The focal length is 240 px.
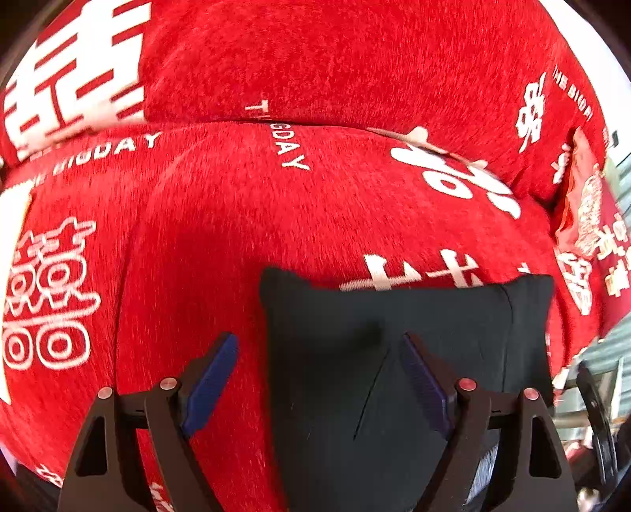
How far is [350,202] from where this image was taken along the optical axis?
0.875ft

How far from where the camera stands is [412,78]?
9.68 inches

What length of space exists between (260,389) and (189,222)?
16.9 cm

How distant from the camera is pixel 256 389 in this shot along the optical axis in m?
0.16

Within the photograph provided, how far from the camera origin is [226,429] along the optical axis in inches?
5.70

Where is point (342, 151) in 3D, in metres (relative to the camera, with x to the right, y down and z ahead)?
(0.035, -0.166, 0.318)

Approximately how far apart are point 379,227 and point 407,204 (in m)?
0.07

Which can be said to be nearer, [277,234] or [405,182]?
[277,234]

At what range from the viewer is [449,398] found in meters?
0.06

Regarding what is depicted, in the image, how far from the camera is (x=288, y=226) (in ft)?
0.76

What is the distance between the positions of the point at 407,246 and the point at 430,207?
3.81 inches

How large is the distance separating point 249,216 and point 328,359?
156 millimetres

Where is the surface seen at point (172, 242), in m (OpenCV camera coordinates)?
(-0.141, -0.024, 0.204)

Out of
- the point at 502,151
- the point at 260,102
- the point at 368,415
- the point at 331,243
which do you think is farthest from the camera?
the point at 502,151

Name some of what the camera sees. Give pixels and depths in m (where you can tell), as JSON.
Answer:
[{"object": "red patterned cushion", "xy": [583, 220]}, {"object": "red blanket", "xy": [275, 217], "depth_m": 0.233}]

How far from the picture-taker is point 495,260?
0.963 feet

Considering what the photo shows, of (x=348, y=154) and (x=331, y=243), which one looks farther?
(x=348, y=154)

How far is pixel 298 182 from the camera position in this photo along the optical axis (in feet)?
0.87
